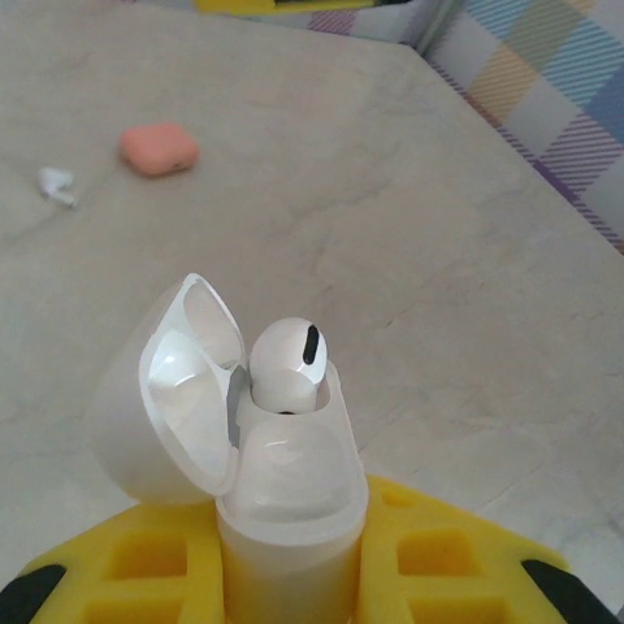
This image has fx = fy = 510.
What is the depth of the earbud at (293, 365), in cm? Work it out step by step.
Actual size ~ 1.5 cm
Edges: (250, 365), (325, 365)
Size in the image = 325 - 250 = 75 px
Distance = focal length * actual size / size in the image = 510 * 1.5 / 75 = 10.2 cm
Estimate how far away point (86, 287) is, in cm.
31.3
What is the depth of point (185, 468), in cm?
6.0
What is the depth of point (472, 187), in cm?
60.8
